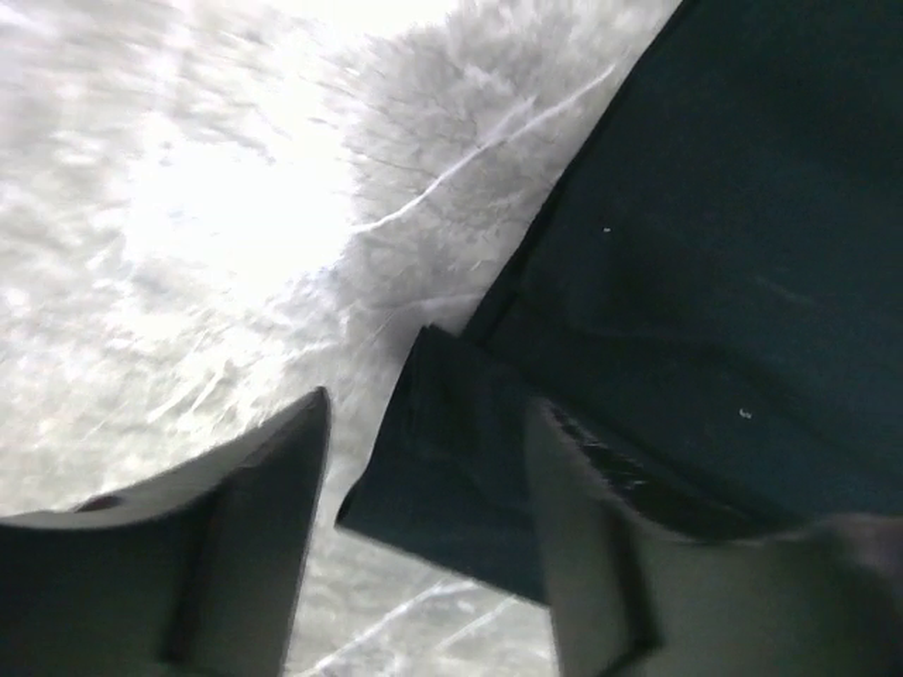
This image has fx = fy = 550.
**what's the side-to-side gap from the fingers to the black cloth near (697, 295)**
right by 8.3 cm

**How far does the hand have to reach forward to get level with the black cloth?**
4.0 cm

